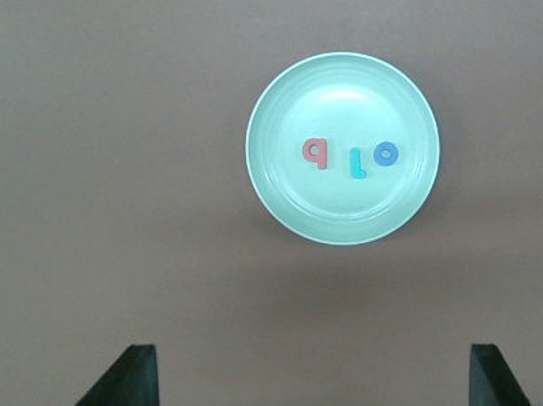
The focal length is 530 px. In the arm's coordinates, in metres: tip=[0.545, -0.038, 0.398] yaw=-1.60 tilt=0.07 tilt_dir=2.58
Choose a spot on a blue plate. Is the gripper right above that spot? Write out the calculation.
Blue plate: pixel (342, 133)
Where the gripper would land: (353, 159)
Gap right in the picture ≈ -0.010 m
Gap up in the picture ≈ 0.027 m
Picture right, in the arm's axes = (cos(yaw), sin(yaw)) = (cos(-1.60), sin(-1.60)) = (-0.029, -1.000)
Picture up, in the arm's axes = (-sin(yaw), cos(yaw)) = (1.000, -0.029)
Move = gap right × picture right + gap up × picture up = -0.010 × (-0.029, -1.000) + 0.027 × (1.000, -0.029) = (0.027, 0.009) m
New position = tip + move = (0.545, -0.038) + (0.027, 0.009) = (0.572, -0.029) m
Distance to move = √(0.027² + 0.009²) = 0.028 m
Lined up (within 0.02 m)? 0.028 ≥ 0.02, so no
